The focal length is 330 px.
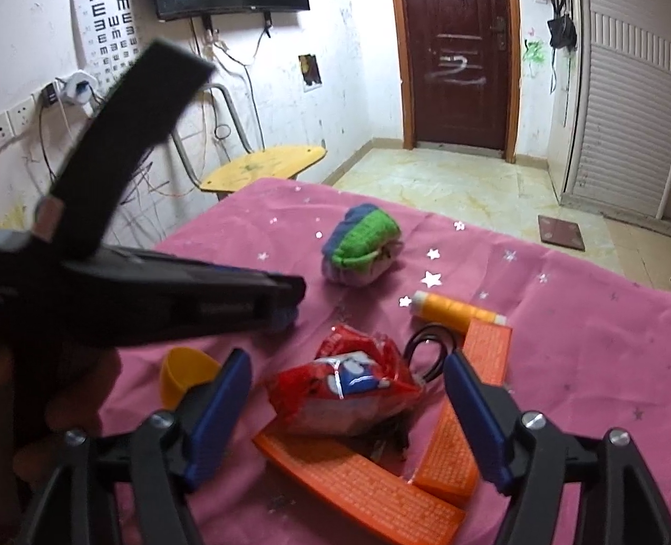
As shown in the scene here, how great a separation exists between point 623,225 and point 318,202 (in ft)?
6.818

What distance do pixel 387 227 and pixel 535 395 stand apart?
137 millimetres

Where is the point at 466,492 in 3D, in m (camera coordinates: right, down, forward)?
(0.048, 0.083, 0.094)

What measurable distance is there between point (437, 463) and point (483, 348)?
62 millimetres

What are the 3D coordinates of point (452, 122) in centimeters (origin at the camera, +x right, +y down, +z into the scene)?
(89.7, -116.8, 221.3)

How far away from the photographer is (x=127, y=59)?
0.675m

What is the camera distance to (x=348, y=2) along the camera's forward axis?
5.616ft

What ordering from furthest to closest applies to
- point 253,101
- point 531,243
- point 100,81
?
point 253,101 > point 100,81 > point 531,243

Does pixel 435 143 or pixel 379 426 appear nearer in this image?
pixel 379 426

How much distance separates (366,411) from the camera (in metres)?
0.118

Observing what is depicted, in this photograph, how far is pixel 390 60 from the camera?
203.7cm

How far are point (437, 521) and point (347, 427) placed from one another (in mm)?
53

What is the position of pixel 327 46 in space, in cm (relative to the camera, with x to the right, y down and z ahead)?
(-6.4, -139.3, 164.8)

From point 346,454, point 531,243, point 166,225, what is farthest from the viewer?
point 166,225

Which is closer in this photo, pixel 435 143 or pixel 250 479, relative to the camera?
pixel 250 479

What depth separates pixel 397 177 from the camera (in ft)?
6.783

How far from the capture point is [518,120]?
1908mm

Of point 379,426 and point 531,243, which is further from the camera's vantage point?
point 531,243

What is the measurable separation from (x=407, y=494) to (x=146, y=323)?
105 millimetres

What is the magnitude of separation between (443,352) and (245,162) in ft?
3.525

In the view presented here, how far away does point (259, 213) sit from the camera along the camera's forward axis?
315 millimetres

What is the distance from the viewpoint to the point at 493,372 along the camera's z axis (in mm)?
131

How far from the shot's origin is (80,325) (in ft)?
0.221
